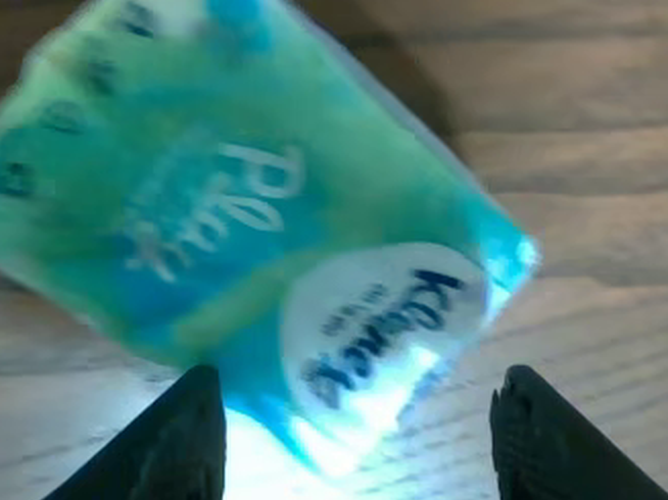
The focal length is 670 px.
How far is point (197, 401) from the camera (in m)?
0.09
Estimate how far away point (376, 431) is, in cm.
9.4
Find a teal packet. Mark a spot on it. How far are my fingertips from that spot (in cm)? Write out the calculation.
Where the fingertips would meet: pixel (347, 405), depth ≈ 9.5 cm
Teal packet: pixel (197, 180), depth ≈ 8.7 cm
Forward = object depth - fingertip depth = 8.7 - 9.5 = -0.8 cm
Right of the fingertips ≈ -1.9 cm
Down from the fingertips ≈ -3.2 cm
Total distance = √(forward² + right² + down²) = √((-0.8)² + (-1.9)² + (-3.2)²) = 3.8 cm
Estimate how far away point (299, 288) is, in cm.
9.0
